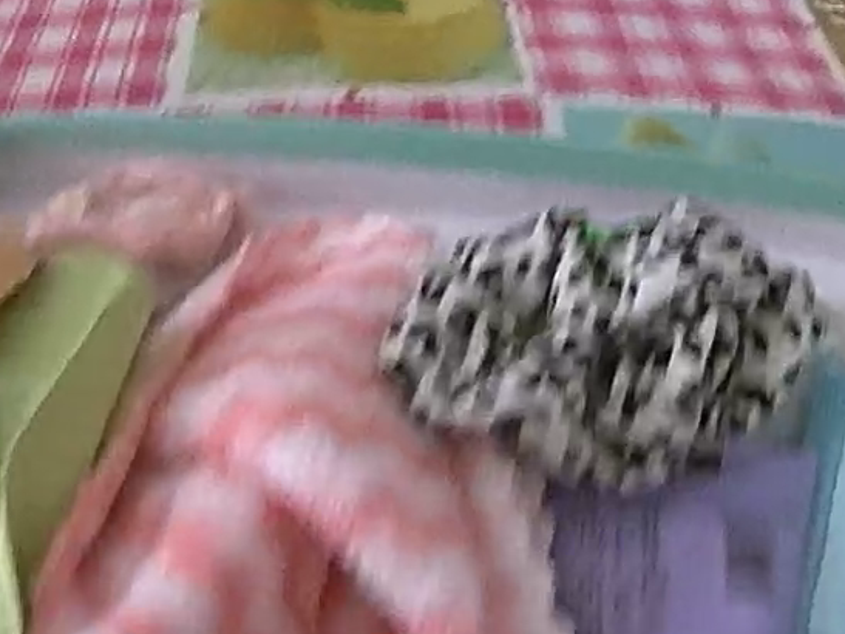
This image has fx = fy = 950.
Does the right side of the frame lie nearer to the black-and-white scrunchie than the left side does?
yes

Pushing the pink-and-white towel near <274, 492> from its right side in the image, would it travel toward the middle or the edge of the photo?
the edge

